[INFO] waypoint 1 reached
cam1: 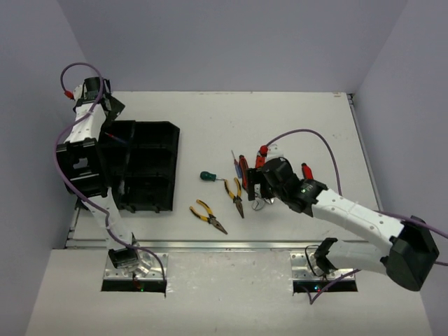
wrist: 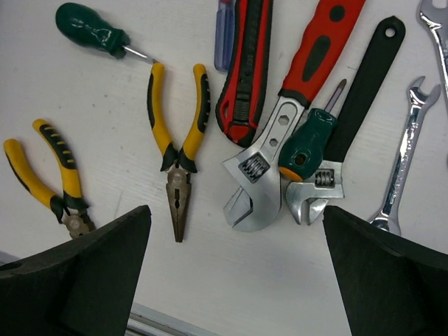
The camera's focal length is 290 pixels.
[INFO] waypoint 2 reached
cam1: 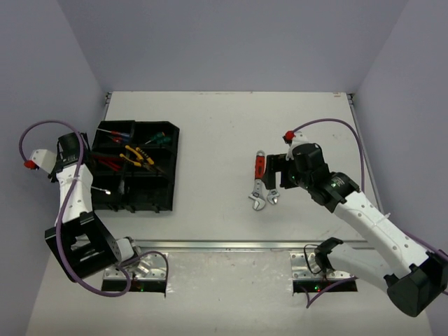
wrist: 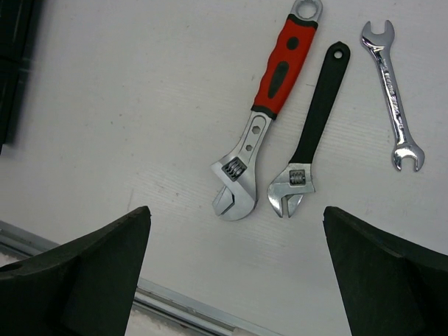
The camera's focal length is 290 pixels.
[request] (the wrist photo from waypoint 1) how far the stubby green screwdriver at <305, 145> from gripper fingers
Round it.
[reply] 4 in.
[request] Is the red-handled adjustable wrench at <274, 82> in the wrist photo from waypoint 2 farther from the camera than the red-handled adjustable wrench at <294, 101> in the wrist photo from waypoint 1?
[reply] Yes.
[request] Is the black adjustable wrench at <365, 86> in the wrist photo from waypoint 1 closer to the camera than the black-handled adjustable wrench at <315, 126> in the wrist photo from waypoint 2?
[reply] Yes.
